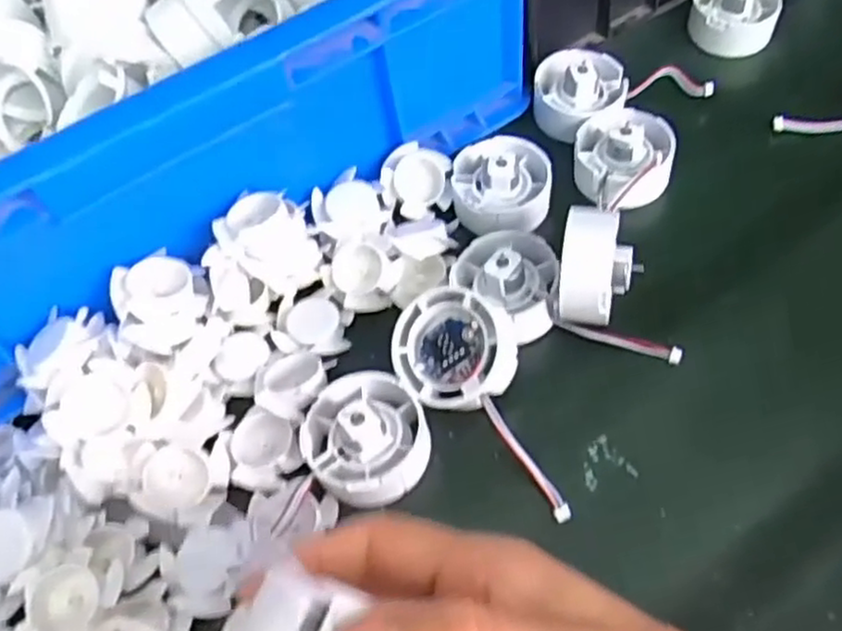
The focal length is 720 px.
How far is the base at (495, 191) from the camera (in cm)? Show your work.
Endpoints: (449, 184), (552, 184)
Physical size ≈ 5.7 cm
Size in pixels = 552 − 449 = 103 px
Depth = focal length × physical size / size in pixels = 720 × 5.7 / 103 = 39.8 cm
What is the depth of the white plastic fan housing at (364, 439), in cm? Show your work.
Endpoints: (364, 370), (364, 508)
Physical size ≈ 6.1 cm
Size in pixels = 508 − 370 = 138 px
Depth = focal length × physical size / size in pixels = 720 × 6.1 / 138 = 31.8 cm
